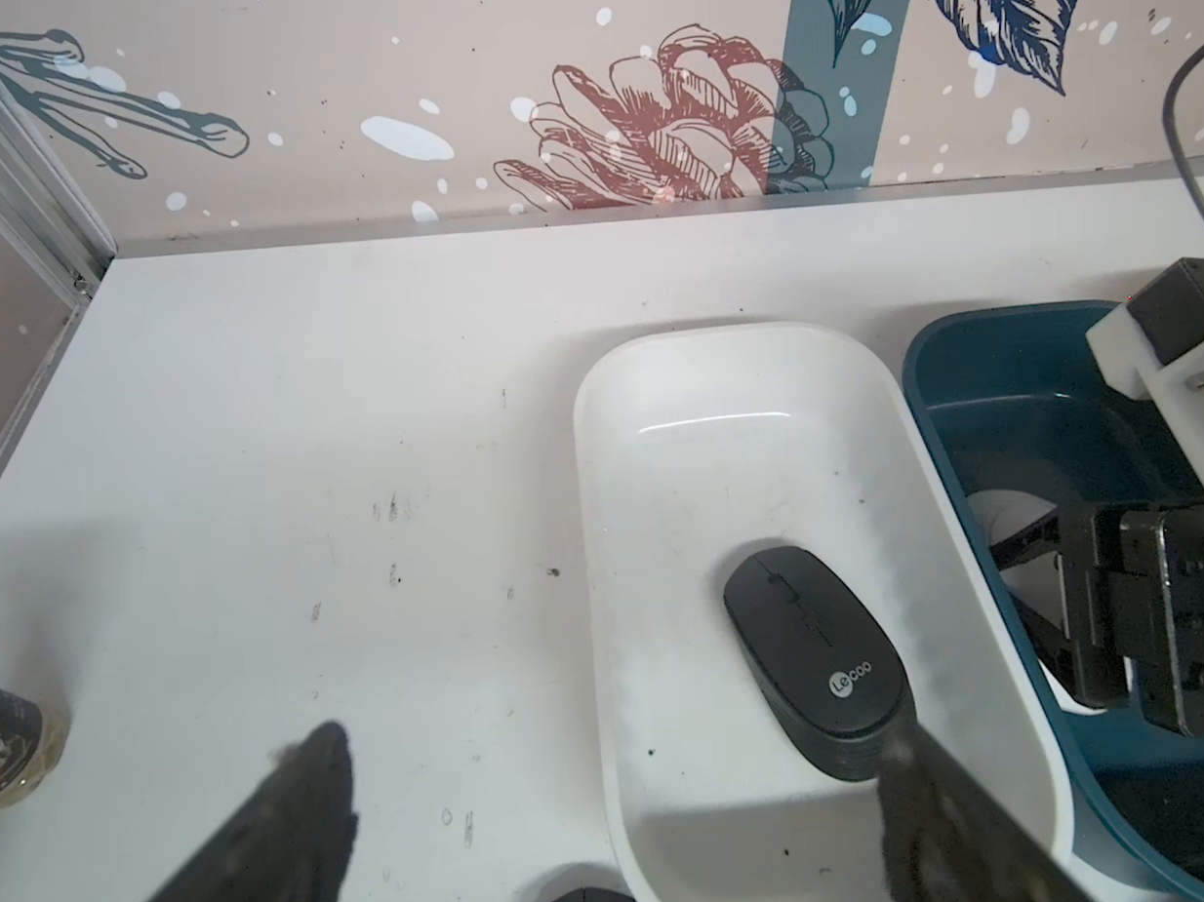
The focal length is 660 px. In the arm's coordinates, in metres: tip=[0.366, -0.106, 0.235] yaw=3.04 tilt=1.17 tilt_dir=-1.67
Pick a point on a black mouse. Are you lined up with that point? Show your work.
Black mouse: pixel (822, 654)
Going straight down, the gripper lands at: (617, 867)
Gap right in the picture ≈ 0.089 m
Gap up in the picture ≈ 0.073 m
Picture right, in the arm's axes = (cos(yaw), sin(yaw)) = (cos(3.04), sin(3.04)) = (-0.995, 0.101)
Picture up, in the arm's axes = (-sin(yaw), cos(yaw)) = (-0.101, -0.995)
Move = gap right * picture right + gap up * picture up = 0.089 * (-0.995, 0.101) + 0.073 * (-0.101, -0.995) = (-0.096, -0.064) m
Goal = tip + move = (0.366, -0.106) + (-0.096, -0.064) = (0.270, -0.170) m
Length of the move = sqrt((-0.096)^2 + (-0.064)^2) = 0.115 m
Lined up (within 0.02 m)? 0.115 >= 0.02, so no
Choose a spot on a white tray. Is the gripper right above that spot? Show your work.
White tray: pixel (749, 440)
Going straight down, the gripper lands at: (617, 867)
Gap right in the picture ≈ 0.078 m
Gap up in the picture ≈ 0.197 m
Picture right, in the arm's axes = (cos(yaw), sin(yaw)) = (cos(3.04), sin(3.04)) = (-0.995, 0.101)
Picture up, in the arm's axes = (-sin(yaw), cos(yaw)) = (-0.101, -0.995)
Move = gap right * picture right + gap up * picture up = 0.078 * (-0.995, 0.101) + 0.197 * (-0.101, -0.995) = (-0.098, -0.188) m
Goal = tip + move = (0.366, -0.106) + (-0.098, -0.188) = (0.268, -0.294) m
Length of the move = sqrt((-0.098)^2 + (-0.188)^2) = 0.212 m
Lined up (within 0.02 m)? 0.212 >= 0.02, so no
